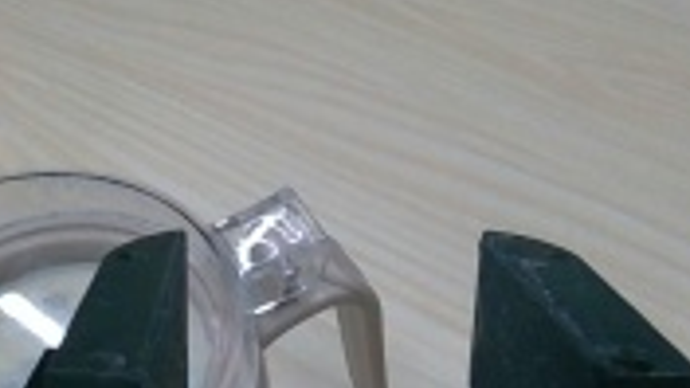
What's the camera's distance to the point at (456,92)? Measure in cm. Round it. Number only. 35
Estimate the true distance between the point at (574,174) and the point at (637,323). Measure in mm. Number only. 240
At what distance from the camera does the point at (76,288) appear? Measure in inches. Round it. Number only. 7
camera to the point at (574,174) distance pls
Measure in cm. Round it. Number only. 31
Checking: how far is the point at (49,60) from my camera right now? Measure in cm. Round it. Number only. 37
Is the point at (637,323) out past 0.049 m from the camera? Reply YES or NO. YES
